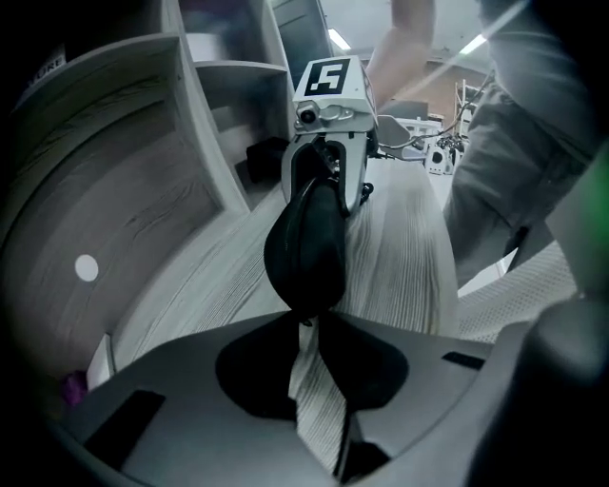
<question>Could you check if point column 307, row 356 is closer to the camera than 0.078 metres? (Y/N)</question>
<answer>N</answer>
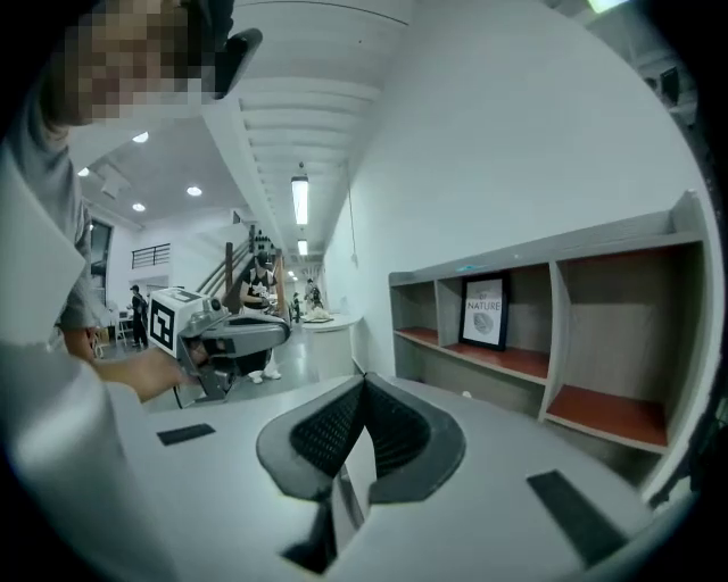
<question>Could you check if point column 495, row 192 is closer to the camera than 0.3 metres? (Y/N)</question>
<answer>N</answer>
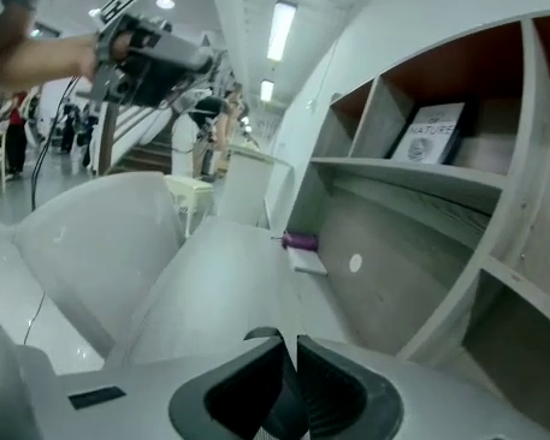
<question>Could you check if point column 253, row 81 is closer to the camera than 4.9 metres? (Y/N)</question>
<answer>Y</answer>
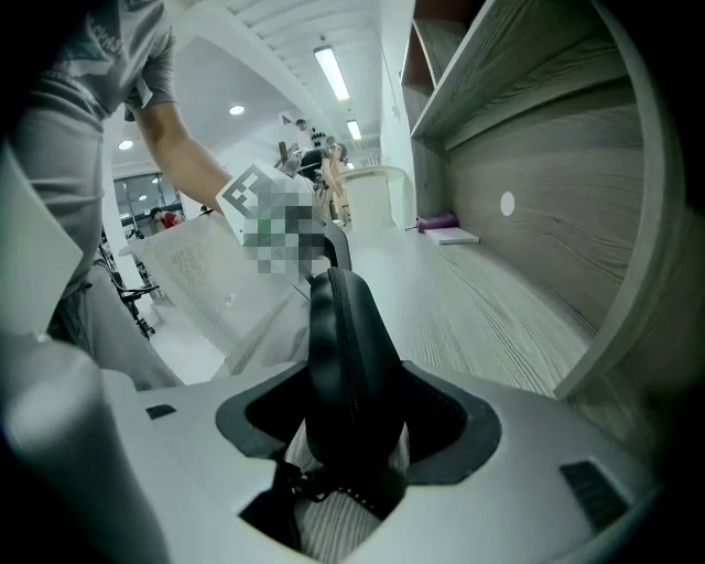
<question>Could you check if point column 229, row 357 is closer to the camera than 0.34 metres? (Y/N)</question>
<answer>Y</answer>
